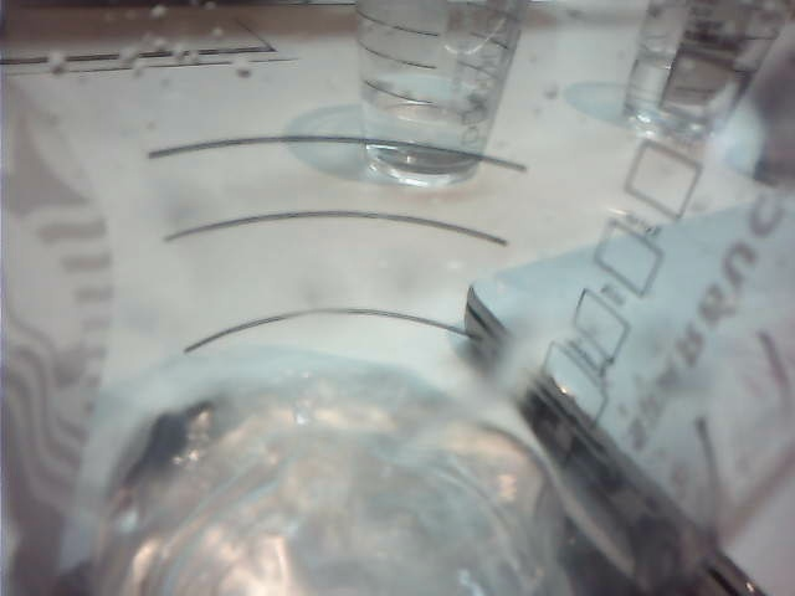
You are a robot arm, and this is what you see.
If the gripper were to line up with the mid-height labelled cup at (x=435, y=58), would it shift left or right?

Going by the photo, right.

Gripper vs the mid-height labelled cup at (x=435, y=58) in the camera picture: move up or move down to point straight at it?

Up from the camera's view.

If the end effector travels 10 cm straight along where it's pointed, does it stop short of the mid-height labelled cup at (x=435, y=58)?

Yes

